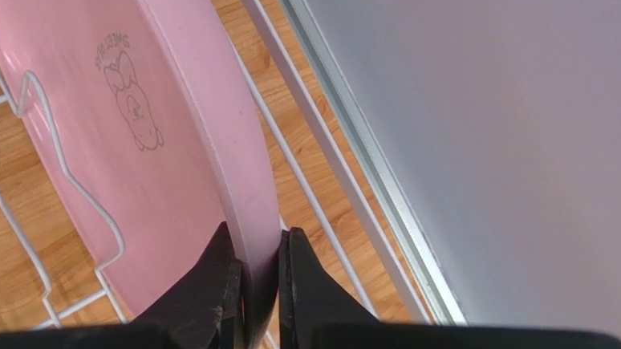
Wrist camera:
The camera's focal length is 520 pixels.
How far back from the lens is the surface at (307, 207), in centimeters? 31.4 centimeters
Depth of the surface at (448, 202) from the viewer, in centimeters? 34.7 centimeters
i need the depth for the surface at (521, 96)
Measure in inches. 10.7 inches
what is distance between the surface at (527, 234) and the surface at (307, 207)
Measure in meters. 0.127 meters
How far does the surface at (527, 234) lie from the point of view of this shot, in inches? 12.1 inches
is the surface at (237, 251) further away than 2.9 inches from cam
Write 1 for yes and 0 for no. 1
